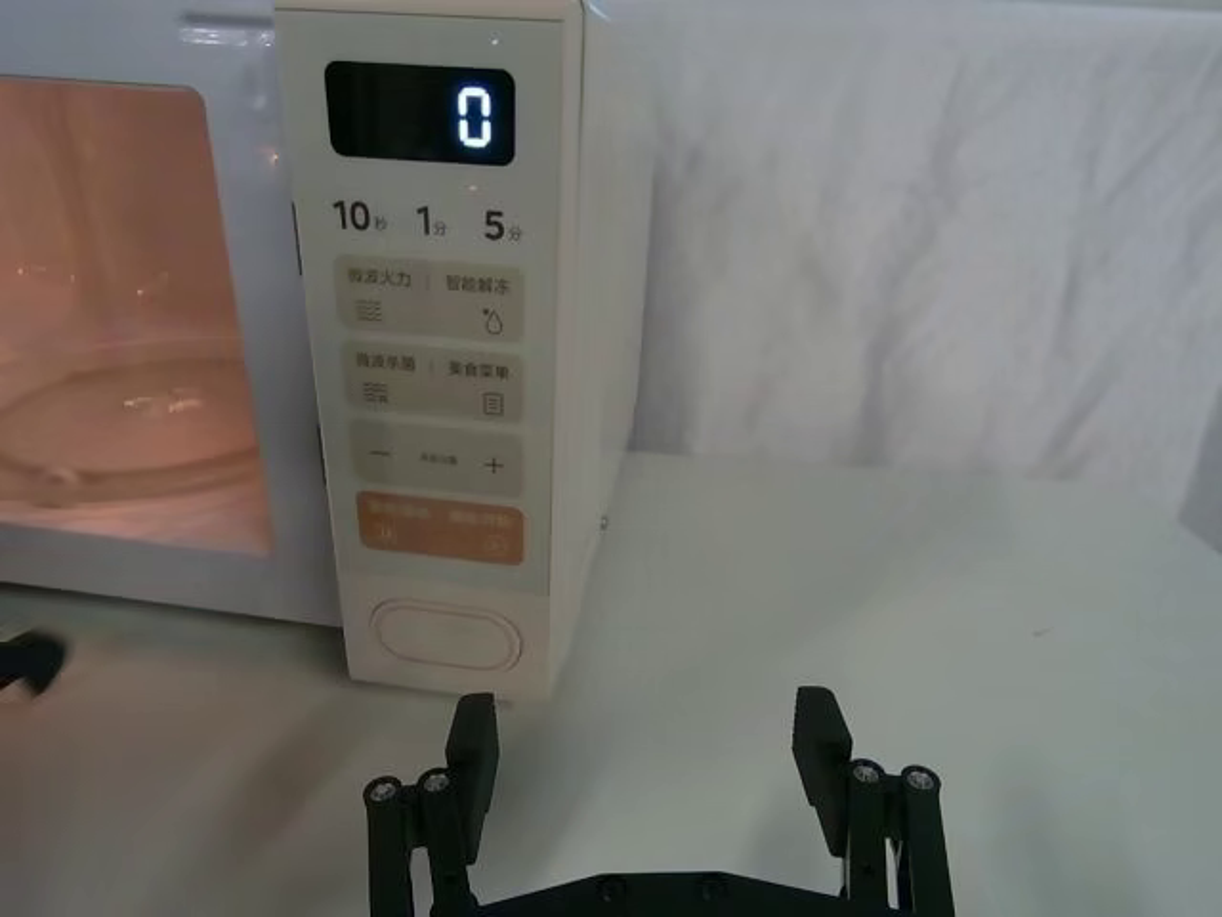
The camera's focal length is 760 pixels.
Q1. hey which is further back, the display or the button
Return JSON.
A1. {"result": "button"}

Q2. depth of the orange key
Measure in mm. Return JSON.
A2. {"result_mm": 258}

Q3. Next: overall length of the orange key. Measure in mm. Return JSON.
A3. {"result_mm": 58}

